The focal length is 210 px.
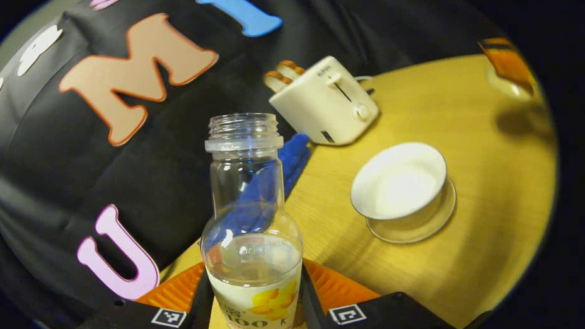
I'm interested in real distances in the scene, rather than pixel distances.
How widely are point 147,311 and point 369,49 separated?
2.379 ft

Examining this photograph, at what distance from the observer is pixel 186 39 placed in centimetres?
37.0

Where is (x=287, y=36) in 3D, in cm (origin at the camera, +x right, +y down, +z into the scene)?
(0.7, -41.7, 46.9)

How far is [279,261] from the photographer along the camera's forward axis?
0.095m

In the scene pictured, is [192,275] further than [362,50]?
No

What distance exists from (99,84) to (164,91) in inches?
7.34

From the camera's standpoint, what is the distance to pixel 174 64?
14.56 inches

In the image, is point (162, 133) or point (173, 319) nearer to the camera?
point (173, 319)

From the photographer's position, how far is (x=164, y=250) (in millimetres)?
397

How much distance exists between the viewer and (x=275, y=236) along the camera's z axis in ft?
0.316

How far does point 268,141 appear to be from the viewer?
9.7cm

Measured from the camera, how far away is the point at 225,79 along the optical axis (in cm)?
44.0

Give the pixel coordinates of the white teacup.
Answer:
(399,181)

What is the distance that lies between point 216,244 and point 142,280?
18.07 inches

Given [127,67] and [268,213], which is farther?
[127,67]

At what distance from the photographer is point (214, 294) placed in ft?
0.332

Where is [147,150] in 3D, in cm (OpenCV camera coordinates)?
(-32.3, -4.0, 37.0)

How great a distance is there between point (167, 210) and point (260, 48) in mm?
541
